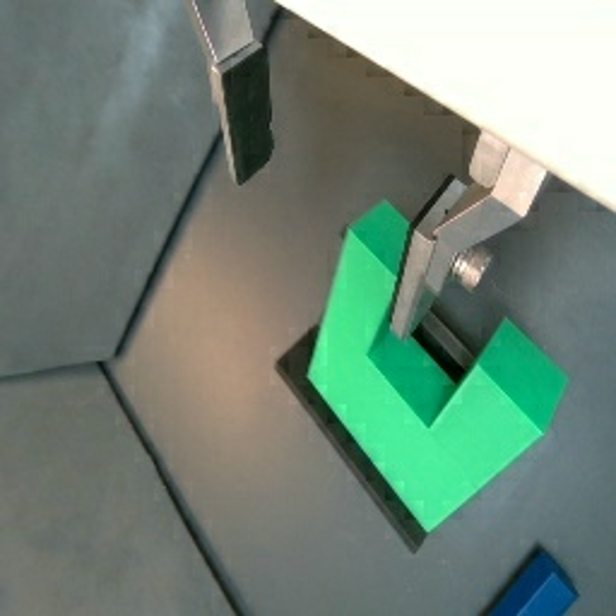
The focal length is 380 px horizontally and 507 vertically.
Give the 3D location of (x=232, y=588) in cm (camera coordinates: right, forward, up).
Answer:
(-5.6, 30.4, -17.2)

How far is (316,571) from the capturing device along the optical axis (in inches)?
10.78

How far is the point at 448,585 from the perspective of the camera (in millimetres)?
236

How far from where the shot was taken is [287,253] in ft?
0.958

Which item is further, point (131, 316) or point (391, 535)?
point (131, 316)

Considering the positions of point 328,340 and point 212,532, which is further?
point 212,532

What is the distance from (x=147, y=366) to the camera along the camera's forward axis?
350 mm

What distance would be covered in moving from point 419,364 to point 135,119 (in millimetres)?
261

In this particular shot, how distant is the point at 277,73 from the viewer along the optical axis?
0.300 meters

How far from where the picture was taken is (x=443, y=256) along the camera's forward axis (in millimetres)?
114

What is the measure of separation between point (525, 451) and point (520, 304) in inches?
2.58

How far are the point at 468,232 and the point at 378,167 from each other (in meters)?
0.168

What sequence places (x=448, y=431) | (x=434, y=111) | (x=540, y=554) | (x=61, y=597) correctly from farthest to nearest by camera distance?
(x=61, y=597) → (x=434, y=111) → (x=540, y=554) → (x=448, y=431)

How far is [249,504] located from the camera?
300 millimetres

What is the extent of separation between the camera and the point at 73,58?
282 millimetres

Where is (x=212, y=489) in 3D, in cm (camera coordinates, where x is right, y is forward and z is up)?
(-7.4, 31.5, -11.5)

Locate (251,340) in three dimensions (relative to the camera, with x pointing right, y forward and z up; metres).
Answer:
(-0.040, 0.303, -0.020)

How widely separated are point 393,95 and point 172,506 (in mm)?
305

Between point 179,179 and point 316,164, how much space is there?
0.122m

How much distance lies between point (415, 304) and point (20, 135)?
32.3 centimetres

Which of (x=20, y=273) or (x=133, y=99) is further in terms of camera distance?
(x=20, y=273)

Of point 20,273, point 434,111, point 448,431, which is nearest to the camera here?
point 448,431

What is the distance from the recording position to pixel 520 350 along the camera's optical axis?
156mm
